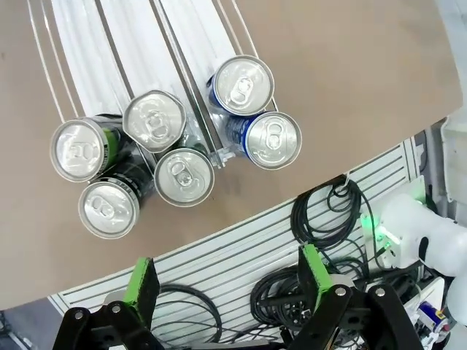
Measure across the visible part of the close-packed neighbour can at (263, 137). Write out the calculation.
True size ≈ 4.7 cm
Opposite edges: (261, 115), (268, 169)
Apparent size = √((268 − 261)² + (169 − 115)²) = 54 px
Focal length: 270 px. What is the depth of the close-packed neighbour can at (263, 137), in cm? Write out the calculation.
Depth = focal length × true size ÷ apparent size = 270 × 4.7 ÷ 54 = 23.5 cm
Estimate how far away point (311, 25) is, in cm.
33.6
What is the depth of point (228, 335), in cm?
61.6
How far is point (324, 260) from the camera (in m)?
0.603
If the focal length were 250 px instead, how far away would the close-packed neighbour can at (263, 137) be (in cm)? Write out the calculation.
Depth = focal length × true size ÷ apparent size = 250 × 4.7 ÷ 54 = 21.8 cm
